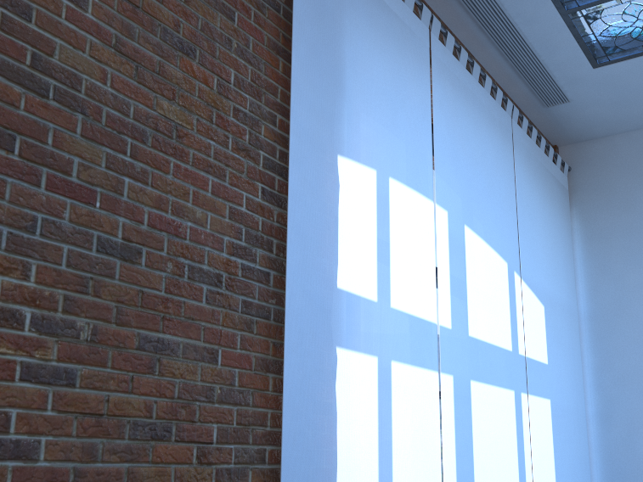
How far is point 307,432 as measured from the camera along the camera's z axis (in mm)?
2798

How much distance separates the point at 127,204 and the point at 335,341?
43.5 inches

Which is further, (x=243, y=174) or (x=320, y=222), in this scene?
(x=320, y=222)

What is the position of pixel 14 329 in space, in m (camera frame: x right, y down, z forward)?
(-0.79, 0.23, 1.94)

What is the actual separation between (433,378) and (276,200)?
136cm

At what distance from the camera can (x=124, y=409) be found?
2193 millimetres

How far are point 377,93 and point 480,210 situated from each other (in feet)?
4.25

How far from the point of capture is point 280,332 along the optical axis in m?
2.88

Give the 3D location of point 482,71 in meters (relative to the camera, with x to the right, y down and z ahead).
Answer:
(1.08, -1.13, 5.04)

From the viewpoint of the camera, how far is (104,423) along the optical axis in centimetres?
212

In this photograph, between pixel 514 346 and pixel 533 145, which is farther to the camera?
pixel 533 145

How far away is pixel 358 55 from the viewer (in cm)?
359

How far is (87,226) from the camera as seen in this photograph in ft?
7.18

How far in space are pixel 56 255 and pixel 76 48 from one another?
636 mm

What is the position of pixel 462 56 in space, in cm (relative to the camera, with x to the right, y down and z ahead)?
(89, -116, 476)

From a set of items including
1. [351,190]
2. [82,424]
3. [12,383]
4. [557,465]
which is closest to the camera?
[12,383]

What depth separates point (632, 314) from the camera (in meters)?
6.01

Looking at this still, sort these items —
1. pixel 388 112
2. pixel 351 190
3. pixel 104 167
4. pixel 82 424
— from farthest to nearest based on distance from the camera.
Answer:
1. pixel 388 112
2. pixel 351 190
3. pixel 104 167
4. pixel 82 424

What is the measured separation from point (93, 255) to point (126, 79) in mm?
599

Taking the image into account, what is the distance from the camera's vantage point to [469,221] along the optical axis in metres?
4.47

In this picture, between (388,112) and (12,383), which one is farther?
(388,112)

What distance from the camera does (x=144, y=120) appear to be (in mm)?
2452

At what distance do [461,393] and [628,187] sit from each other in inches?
125
